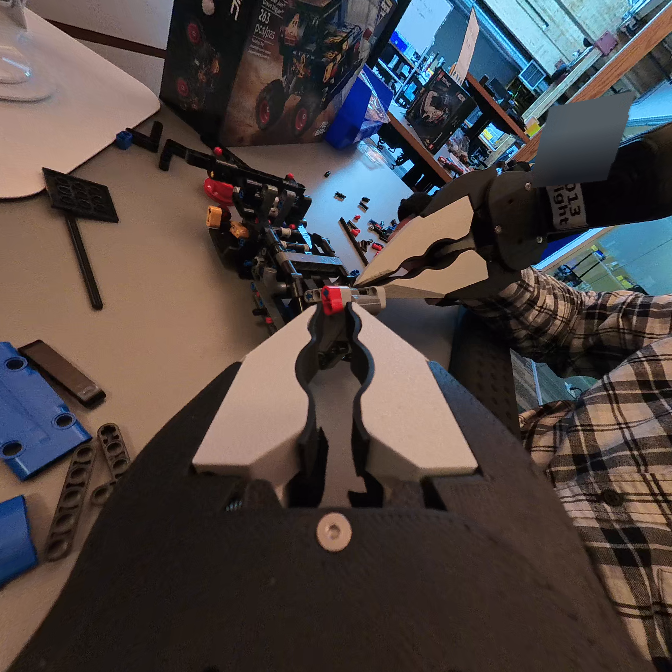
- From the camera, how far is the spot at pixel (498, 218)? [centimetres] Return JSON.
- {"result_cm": 20.5}
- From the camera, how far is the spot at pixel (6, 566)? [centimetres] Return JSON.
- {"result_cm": 9.1}
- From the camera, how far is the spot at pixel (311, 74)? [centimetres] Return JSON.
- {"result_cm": 33.4}
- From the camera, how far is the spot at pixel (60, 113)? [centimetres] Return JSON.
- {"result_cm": 20.6}
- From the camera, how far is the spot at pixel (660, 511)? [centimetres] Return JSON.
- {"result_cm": 20.0}
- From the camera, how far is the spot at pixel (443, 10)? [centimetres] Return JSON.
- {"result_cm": 400.8}
